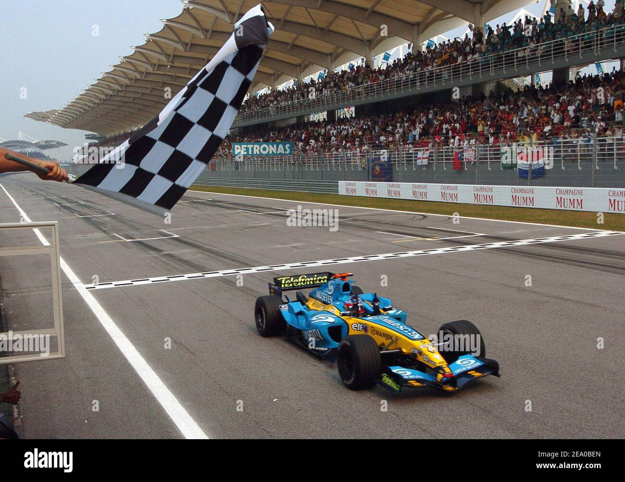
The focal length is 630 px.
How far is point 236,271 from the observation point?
11.2 meters

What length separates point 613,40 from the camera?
74.1 ft

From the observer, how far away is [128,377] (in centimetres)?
583

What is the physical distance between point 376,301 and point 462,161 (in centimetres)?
1954

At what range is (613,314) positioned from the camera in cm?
748

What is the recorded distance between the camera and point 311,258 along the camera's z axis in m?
12.5

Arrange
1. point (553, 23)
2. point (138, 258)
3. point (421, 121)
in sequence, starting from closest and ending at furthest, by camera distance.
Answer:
1. point (138, 258)
2. point (553, 23)
3. point (421, 121)

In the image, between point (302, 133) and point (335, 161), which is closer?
point (335, 161)

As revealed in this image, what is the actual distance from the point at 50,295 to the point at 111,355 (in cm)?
410

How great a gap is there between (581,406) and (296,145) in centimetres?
4323

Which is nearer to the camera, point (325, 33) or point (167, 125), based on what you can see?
point (167, 125)

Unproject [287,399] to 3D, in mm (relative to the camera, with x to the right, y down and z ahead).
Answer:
(-206, 1297, 5105)

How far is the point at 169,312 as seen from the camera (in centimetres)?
837

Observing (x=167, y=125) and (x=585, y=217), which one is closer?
(x=167, y=125)

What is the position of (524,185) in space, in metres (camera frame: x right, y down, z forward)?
(7.37, -1.93, 21.77)

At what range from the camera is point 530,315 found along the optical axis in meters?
7.57

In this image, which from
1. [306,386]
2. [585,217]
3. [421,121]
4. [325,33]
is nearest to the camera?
[306,386]

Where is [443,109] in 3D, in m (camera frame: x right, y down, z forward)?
(6.60, -6.63, 31.64)

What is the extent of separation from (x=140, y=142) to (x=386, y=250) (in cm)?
996

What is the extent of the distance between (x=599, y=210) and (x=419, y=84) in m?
17.6

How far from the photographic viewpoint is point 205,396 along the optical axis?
524cm

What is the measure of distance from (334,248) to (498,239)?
3.73 m

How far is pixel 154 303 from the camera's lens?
29.4 ft
